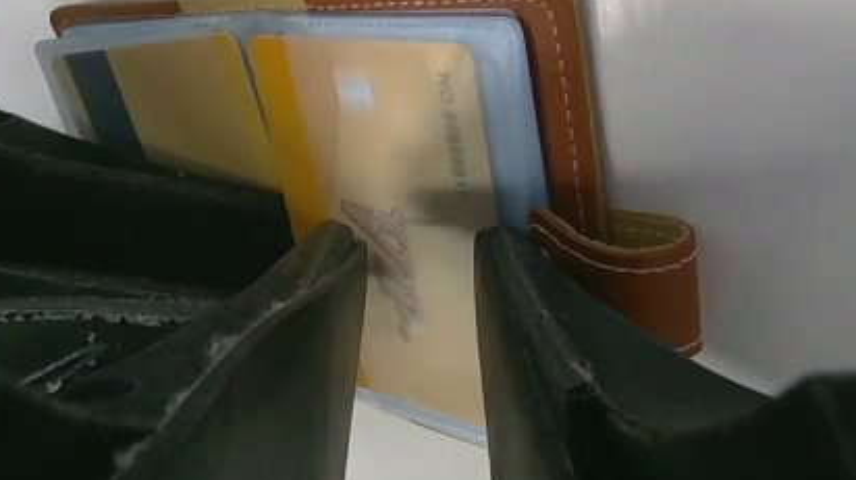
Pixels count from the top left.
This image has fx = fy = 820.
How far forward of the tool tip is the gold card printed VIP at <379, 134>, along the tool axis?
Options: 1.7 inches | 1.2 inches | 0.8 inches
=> 0.8 inches
